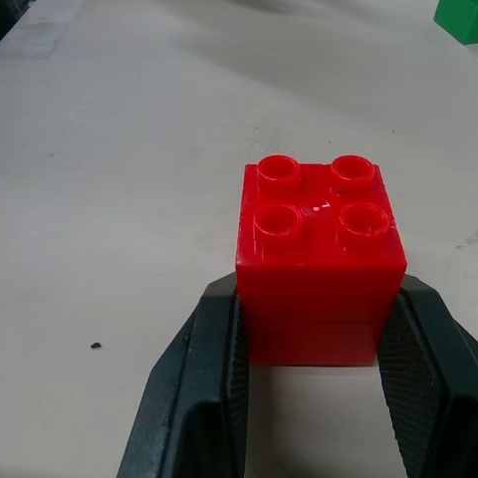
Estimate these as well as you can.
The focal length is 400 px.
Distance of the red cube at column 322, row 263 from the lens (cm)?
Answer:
7.0 cm.
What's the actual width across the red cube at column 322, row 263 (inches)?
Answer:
1.2 in.
